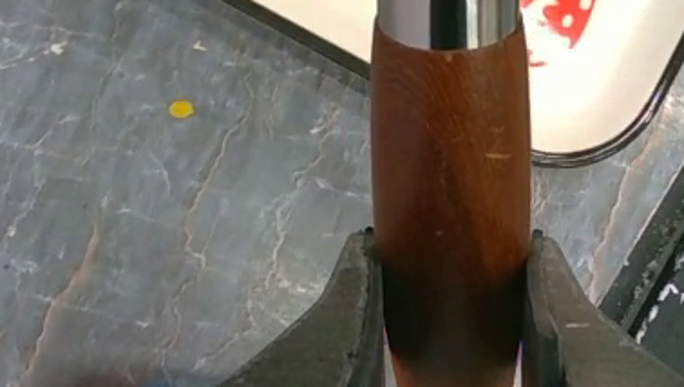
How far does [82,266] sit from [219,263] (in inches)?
2.00

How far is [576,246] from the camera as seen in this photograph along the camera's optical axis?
30.8cm

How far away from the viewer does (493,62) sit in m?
0.101

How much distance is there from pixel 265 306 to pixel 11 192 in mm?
103

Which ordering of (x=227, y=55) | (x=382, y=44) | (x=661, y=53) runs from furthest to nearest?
(x=227, y=55)
(x=661, y=53)
(x=382, y=44)

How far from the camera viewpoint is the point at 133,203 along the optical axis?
0.316 m

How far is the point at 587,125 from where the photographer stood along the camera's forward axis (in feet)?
0.956

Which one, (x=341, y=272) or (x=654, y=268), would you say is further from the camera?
(x=654, y=268)

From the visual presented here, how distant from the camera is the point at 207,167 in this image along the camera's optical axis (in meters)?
0.313

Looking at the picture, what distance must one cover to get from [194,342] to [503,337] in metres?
0.211

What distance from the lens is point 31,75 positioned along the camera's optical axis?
315 millimetres

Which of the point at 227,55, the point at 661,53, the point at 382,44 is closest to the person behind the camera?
the point at 382,44

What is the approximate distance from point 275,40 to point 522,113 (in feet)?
0.694

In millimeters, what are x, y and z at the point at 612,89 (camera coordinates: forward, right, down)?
(293, 106, -41)

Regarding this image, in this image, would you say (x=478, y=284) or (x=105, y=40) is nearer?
(x=478, y=284)

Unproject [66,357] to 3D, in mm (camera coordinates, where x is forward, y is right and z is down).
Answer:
(320, -102, 61)

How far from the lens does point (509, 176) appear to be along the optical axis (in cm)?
11.2

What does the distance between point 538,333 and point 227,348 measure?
236 mm

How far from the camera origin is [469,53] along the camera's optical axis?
0.100 meters

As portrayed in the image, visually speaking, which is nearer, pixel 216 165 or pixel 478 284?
pixel 478 284

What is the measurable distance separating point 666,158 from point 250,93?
6.62 inches

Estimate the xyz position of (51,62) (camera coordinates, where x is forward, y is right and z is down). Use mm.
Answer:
(314, -107, -50)

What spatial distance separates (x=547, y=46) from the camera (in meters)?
0.299
